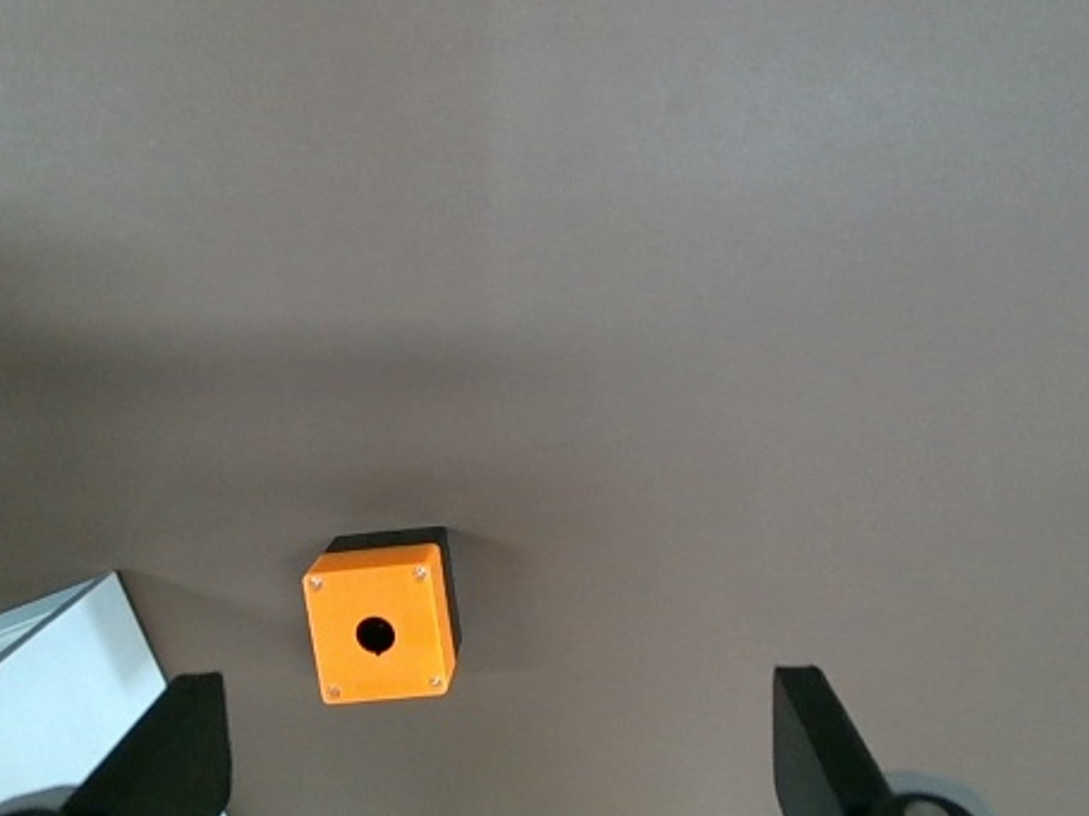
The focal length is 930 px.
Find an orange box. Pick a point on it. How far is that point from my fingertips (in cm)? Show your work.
Where the fingertips would meet: pixel (502, 685), depth ≈ 16.4 cm
Orange box: pixel (379, 594), depth ≈ 50.7 cm
Forward = object depth - fingertip depth = 50.7 - 16.4 = 34.3 cm
Right of the fingertips ≈ -9.0 cm
Down from the fingertips ≈ 7.5 cm
Distance = √(forward² + right² + down²) = √(34.3² + (-9.0)² + 7.5²) = 36.2 cm
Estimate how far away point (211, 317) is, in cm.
55.1
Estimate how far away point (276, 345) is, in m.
0.552
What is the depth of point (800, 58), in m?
0.518
